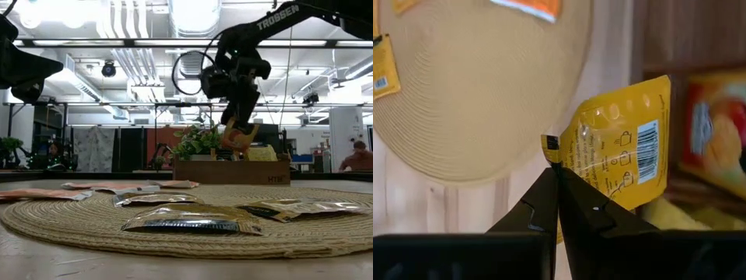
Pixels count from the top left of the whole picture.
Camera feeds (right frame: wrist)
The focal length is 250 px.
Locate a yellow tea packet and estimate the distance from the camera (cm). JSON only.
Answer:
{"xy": [621, 155], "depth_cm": 13.2}

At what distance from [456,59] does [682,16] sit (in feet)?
0.70

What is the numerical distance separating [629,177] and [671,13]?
0.12m

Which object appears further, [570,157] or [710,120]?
[710,120]

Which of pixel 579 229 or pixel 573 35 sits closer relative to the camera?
pixel 579 229

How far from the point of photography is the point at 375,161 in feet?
1.20

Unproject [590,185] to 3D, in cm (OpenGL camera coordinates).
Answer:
(1.0, -1.6, -8.8)

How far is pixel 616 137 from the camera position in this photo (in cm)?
12.8

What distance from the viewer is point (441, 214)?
32.3cm

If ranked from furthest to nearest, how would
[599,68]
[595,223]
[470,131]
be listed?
[470,131], [599,68], [595,223]

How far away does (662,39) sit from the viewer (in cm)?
18.8

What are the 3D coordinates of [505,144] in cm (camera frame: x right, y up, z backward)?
(-5.7, -0.5, -26.0)

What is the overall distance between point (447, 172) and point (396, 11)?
0.20 m

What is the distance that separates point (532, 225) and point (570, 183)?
0.03m

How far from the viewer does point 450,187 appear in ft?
1.01

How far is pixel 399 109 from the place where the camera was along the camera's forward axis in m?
0.32

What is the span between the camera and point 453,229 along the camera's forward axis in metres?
0.32

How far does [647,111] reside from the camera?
5.24 inches
